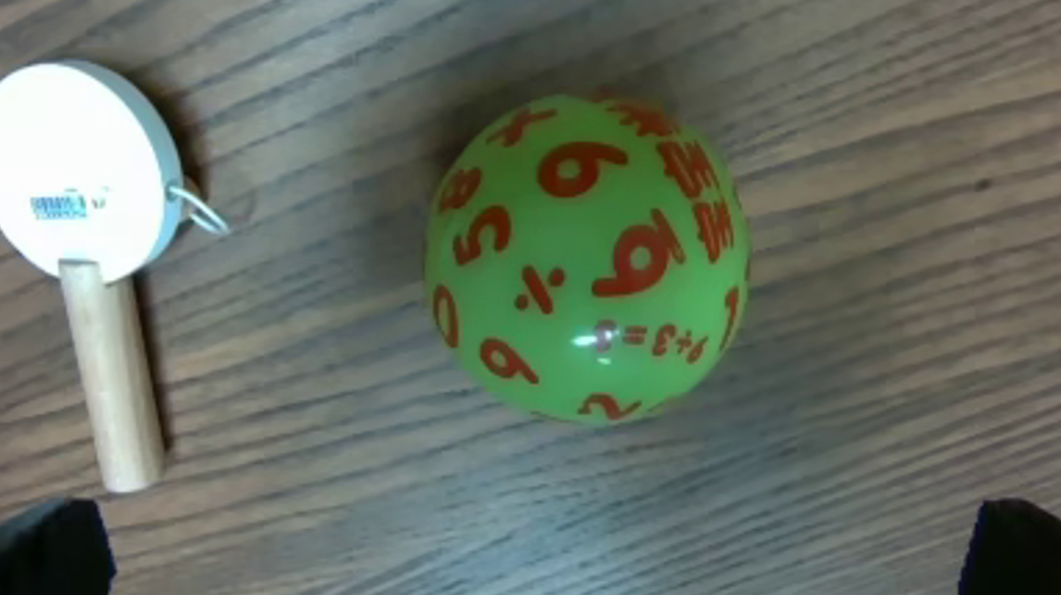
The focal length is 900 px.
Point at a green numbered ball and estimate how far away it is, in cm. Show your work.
Position in the image: (590, 243)
Opposite edges: (579, 420), (594, 101)
Span in pixels = √((594 − 579)² + (420 − 101)²) = 319 px
True span ≈ 5.8 cm
Depth = focal length × true span / span in pixels = 900 × 5.8 / 319 = 16.4 cm
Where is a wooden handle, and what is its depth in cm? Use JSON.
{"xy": [101, 304], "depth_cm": 20.6}
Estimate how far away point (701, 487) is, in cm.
23.5
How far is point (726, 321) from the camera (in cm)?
16.3
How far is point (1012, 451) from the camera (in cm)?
23.3
